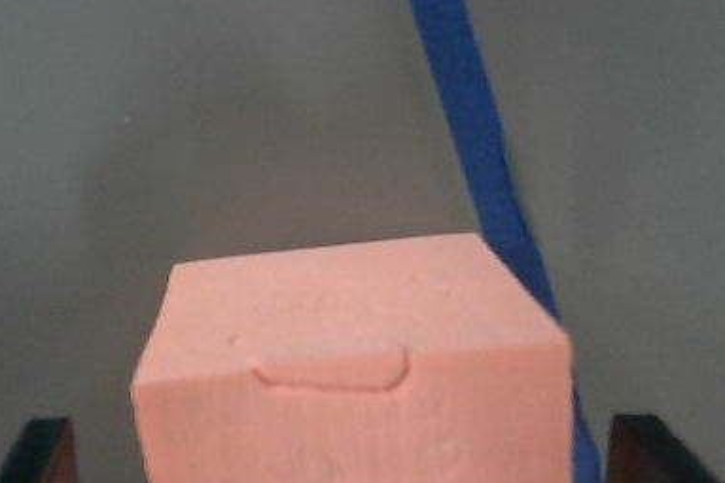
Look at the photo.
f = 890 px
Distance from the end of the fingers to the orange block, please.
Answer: ~40mm
